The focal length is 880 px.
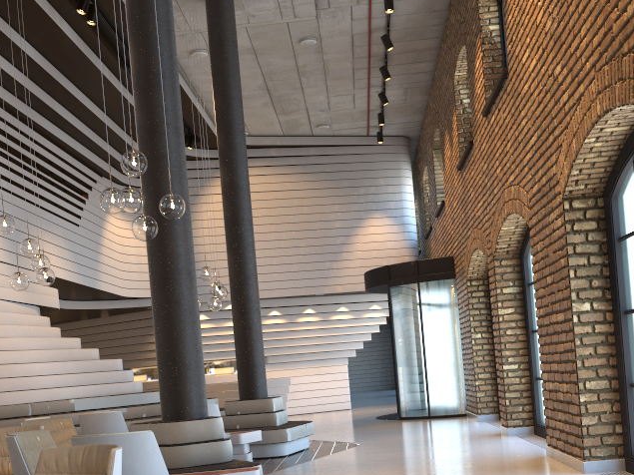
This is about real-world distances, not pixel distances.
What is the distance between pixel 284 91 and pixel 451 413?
660 centimetres

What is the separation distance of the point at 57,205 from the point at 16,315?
3.29 metres

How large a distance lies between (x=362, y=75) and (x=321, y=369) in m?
7.63

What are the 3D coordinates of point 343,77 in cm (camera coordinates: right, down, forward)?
(47, -278, 1626)

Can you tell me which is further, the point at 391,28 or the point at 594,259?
the point at 391,28

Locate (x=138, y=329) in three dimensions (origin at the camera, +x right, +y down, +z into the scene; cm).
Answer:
(-415, 213, 2033)

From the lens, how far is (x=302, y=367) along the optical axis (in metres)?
20.7

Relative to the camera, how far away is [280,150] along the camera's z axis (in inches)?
780

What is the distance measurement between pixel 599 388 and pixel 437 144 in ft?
36.6

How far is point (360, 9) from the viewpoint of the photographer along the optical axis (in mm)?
13398

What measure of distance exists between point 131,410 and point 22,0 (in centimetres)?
535

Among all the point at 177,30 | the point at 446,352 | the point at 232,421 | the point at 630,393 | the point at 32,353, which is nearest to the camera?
the point at 630,393

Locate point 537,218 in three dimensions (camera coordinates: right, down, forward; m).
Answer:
(2.01, -0.17, 8.20)

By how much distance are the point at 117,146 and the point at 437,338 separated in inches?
280

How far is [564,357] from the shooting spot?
739 centimetres

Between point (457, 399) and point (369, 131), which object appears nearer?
point (457, 399)

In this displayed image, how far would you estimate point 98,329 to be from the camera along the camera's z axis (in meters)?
21.0

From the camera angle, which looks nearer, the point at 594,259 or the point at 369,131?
the point at 594,259

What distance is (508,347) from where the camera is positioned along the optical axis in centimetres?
1078

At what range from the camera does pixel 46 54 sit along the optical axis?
42.4 ft

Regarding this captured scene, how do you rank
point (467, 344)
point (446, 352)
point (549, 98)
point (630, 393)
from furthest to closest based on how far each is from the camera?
point (446, 352), point (467, 344), point (549, 98), point (630, 393)

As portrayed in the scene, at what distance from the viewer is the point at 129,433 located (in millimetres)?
4758

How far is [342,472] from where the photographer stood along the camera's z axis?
8.30 m
